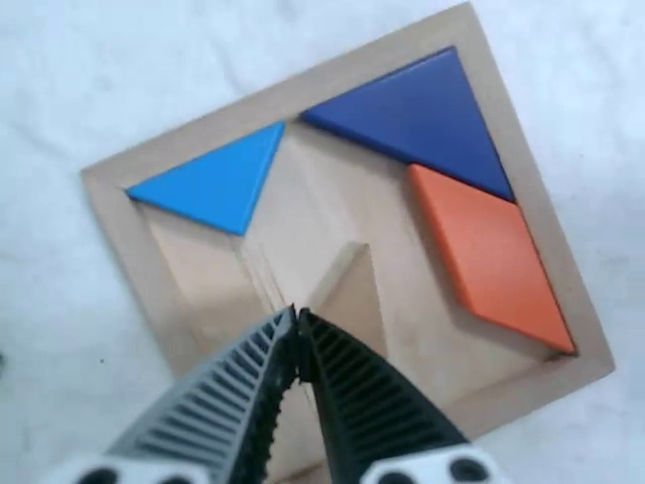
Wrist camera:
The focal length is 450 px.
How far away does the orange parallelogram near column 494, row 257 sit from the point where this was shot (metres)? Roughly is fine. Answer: 0.14m
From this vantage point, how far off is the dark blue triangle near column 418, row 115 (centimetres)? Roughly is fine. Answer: 13cm
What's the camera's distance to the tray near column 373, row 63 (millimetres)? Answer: 132mm
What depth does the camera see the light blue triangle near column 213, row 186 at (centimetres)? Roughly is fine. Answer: 13cm
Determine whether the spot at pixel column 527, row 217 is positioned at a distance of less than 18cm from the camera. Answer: Yes
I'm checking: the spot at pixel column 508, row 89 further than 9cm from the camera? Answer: Yes
